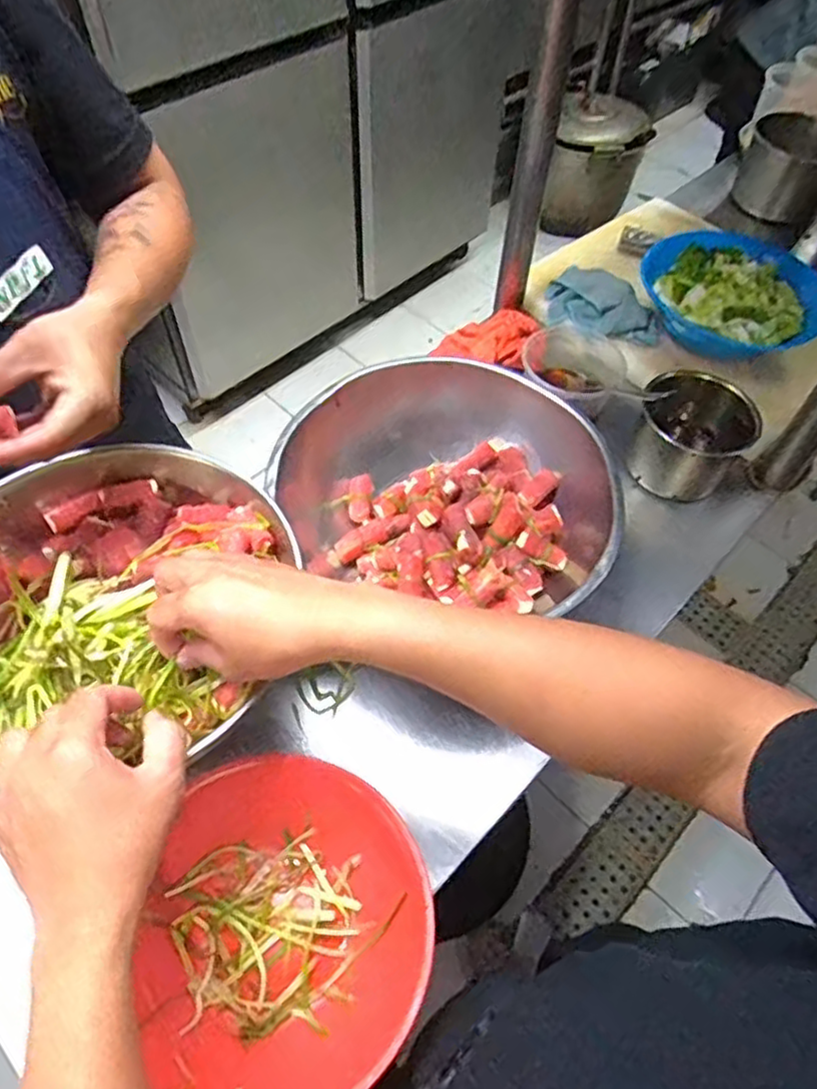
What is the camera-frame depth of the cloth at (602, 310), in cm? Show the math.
Edge pixels: (543, 305), (661, 329)
Physical size parallel to the image plane ~ 15.6 cm
Size in the image = sqrt((661 - 543)**2 + (329 - 305)**2) = 120 px
Focal length ~ 680 px
Depth = focal length * physical size / size in the image = 680 * 15.6 / 120 = 88.4 cm
